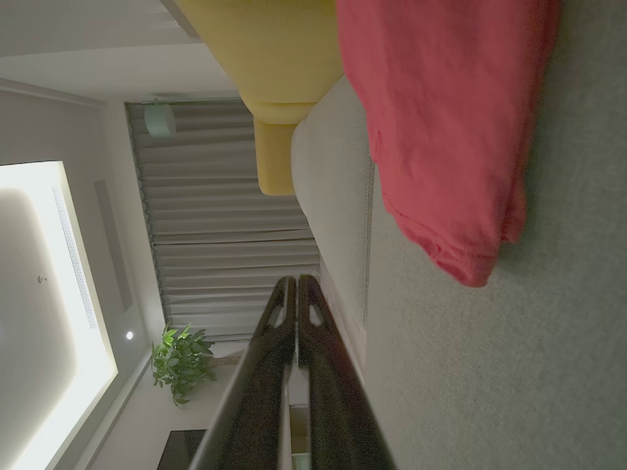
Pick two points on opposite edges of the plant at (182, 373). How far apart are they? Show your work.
Real size ~ 71.0 cm
Endpoints: (178, 335), (186, 402)
Apparent size = sqrt((186 - 178)**2 + (402 - 335)**2) = 67 px
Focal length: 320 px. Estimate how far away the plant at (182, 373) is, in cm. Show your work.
Depth = focal length * real size / apparent size = 320 * 71.0 / 67 = 339.1 cm
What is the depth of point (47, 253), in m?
2.540
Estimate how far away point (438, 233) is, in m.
0.175
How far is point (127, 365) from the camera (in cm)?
370.8
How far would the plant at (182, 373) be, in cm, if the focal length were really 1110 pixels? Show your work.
Depth = focal length * real size / apparent size = 1110 * 71.0 / 67 = 1176.3 cm
